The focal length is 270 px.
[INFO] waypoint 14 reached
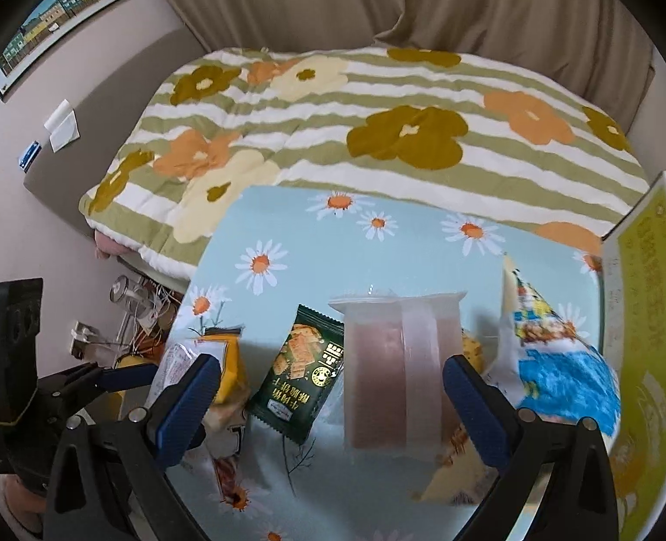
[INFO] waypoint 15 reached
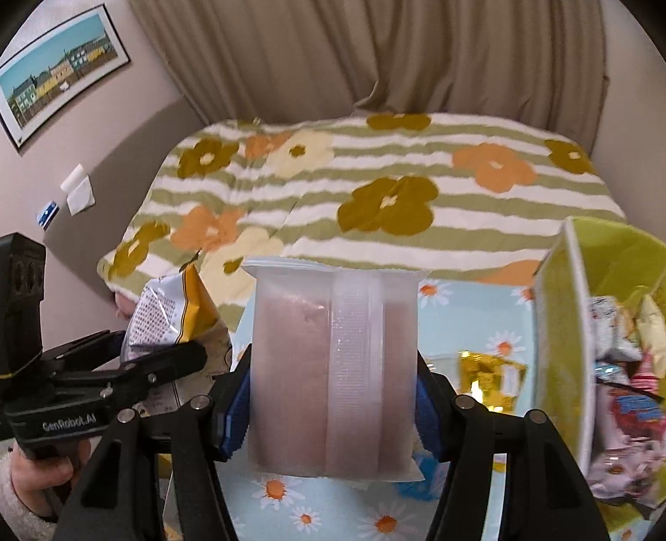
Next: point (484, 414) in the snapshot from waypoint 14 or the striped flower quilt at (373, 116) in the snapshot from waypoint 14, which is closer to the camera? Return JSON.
{"result": "point (484, 414) in the snapshot from waypoint 14"}
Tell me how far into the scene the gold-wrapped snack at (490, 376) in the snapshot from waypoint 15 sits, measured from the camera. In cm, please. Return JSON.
{"result_cm": 21.7}
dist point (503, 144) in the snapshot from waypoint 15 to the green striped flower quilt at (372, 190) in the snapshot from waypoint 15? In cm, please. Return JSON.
{"result_cm": 53.3}
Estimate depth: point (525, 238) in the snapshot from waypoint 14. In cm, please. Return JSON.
{"result_cm": 19.6}
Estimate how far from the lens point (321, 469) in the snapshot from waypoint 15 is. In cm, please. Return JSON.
{"result_cm": 7.8}
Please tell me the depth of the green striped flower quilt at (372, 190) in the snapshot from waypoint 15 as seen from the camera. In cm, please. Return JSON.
{"result_cm": 72.0}
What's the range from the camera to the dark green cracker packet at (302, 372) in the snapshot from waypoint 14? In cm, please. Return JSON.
{"result_cm": 18.2}
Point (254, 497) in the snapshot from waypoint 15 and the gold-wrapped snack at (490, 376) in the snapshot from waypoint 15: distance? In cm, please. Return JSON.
{"result_cm": 30.1}
